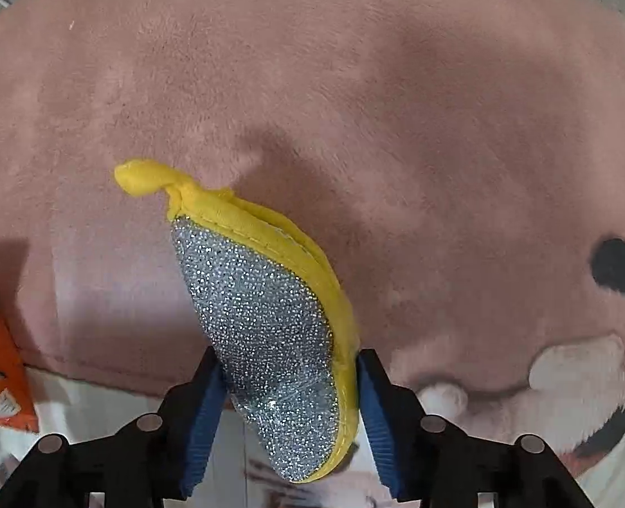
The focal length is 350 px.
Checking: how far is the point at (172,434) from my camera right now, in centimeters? Close to 7.1 cm.
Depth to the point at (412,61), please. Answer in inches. Approximately 4.9 in.
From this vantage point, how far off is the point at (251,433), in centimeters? 14.2 cm.
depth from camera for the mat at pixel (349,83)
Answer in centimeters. 12.6 cm or so.
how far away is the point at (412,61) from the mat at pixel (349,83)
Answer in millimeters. Estimated: 30 mm.
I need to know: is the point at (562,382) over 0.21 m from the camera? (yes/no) No.
